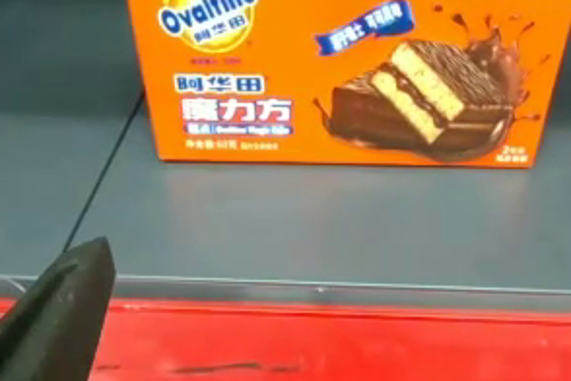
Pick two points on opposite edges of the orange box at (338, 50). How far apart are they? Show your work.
Actual span ≈ 18.4 cm
Edges: (136, 50), (564, 50)
Span in pixels = 564 - 136 = 428 px
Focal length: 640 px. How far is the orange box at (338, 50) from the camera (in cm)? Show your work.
Depth = focal length * actual span / span in pixels = 640 * 18.4 / 428 = 27.5 cm
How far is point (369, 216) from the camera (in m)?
0.273
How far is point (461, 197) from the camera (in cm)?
28.4
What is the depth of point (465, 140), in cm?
29.4
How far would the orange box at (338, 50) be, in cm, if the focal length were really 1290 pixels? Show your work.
Depth = focal length * actual span / span in pixels = 1290 * 18.4 / 428 = 55.5 cm
